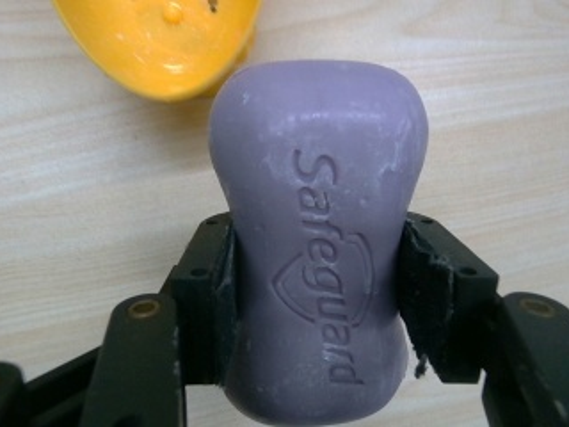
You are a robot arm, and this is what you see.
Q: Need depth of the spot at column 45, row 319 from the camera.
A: 16.4 centimeters
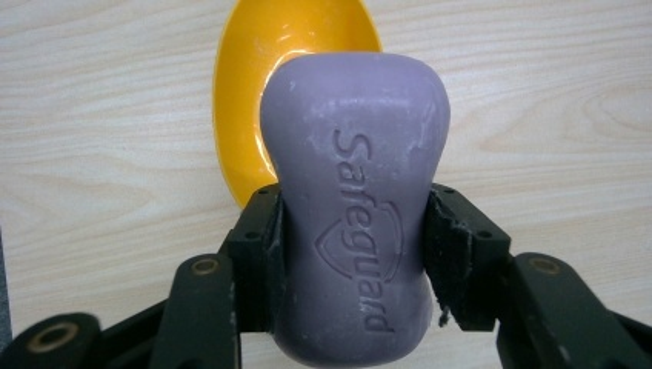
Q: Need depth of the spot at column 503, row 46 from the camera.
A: 21.0 centimeters
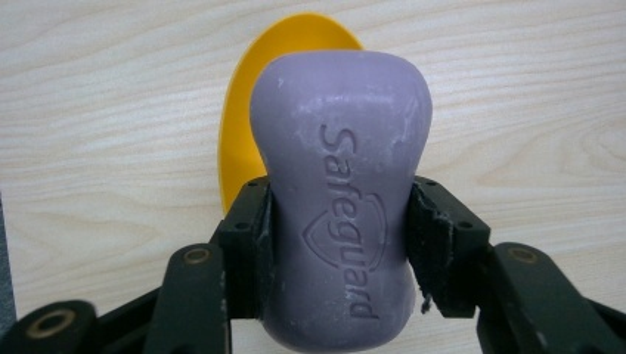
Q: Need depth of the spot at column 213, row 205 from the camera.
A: 19.1 centimeters
